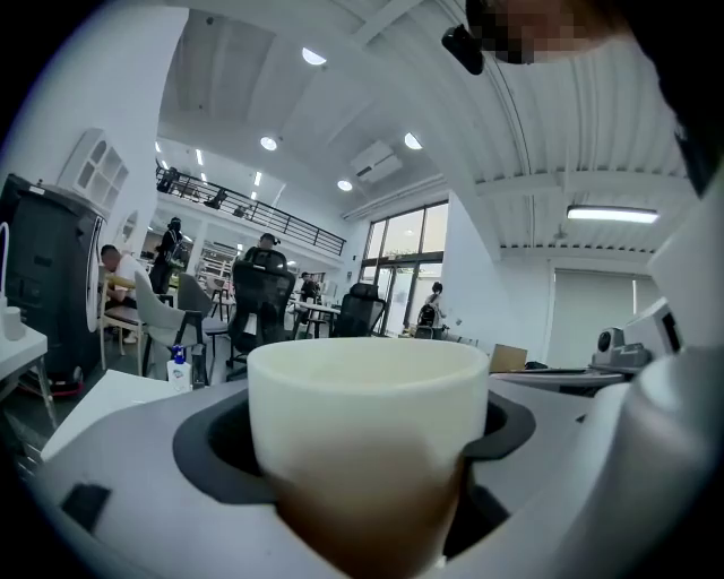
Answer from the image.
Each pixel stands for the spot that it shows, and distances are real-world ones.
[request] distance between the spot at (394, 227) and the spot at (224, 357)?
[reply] ~5.83 m
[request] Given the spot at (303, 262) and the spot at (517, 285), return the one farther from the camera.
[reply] The spot at (303, 262), by depth.
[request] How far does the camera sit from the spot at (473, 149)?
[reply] About 1.27 m from the camera.
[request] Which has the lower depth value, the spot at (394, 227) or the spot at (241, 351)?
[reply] It looks like the spot at (241, 351) is nearer.
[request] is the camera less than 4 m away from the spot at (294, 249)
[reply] No.
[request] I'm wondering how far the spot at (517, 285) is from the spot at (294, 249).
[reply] Approximately 6.29 m.
